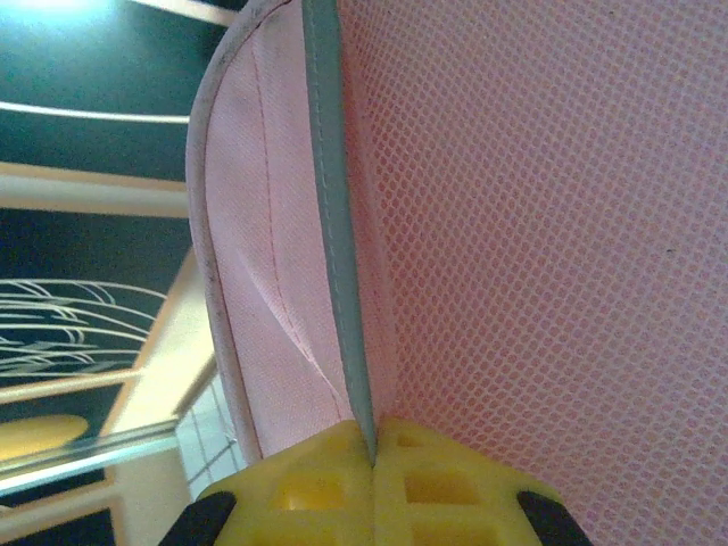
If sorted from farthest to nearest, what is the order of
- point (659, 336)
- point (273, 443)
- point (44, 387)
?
point (44, 387) → point (273, 443) → point (659, 336)

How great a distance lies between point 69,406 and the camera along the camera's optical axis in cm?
61.8

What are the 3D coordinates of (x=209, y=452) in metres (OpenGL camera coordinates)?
(-0.239, -0.270, -0.693)

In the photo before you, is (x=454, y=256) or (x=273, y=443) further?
(x=273, y=443)

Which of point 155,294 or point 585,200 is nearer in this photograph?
point 585,200

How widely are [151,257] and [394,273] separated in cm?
37.1

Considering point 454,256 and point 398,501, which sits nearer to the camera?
point 398,501

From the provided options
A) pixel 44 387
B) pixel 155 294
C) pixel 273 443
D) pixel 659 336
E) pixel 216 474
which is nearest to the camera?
pixel 659 336

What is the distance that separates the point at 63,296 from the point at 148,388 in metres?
0.299

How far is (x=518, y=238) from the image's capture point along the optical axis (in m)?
0.105

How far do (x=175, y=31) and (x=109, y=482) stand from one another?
30.36 inches

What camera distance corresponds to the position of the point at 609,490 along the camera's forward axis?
0.319ft

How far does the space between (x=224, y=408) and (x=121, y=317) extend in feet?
0.747

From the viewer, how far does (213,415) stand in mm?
681

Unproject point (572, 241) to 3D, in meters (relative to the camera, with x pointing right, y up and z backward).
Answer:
(0.046, 0.008, -0.099)

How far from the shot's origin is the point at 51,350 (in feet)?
1.591

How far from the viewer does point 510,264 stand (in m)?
0.106

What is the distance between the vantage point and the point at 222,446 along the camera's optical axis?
2.169 feet

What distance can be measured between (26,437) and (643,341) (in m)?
0.799

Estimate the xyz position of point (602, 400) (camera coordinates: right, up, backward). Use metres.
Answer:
(0.052, -0.027, -0.098)

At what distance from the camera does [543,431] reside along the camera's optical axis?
0.332ft

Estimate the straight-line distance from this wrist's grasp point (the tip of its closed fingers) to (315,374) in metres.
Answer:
0.051

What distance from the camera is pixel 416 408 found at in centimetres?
11.3

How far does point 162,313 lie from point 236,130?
16.39 inches

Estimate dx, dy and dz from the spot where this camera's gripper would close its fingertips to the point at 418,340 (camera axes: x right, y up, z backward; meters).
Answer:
(0.012, 0.018, -0.021)

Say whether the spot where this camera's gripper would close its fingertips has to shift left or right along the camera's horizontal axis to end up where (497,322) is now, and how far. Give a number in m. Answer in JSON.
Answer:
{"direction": "right", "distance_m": 0.030}

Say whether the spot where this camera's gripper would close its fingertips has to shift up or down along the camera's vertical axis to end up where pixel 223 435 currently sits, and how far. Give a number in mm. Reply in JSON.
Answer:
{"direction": "down", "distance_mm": 196}
